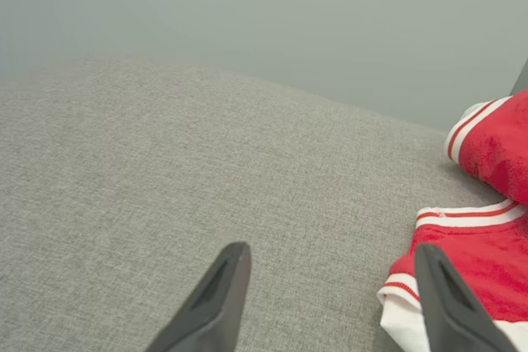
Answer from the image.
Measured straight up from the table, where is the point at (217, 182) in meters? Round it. 0.00 m
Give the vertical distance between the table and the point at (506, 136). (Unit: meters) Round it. 0.04 m
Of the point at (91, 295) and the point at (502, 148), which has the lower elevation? The point at (91, 295)
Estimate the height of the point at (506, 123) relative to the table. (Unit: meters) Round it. 0.04 m
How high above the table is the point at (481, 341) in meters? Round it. 0.09 m
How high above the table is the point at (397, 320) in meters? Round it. 0.02 m
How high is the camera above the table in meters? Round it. 0.16 m
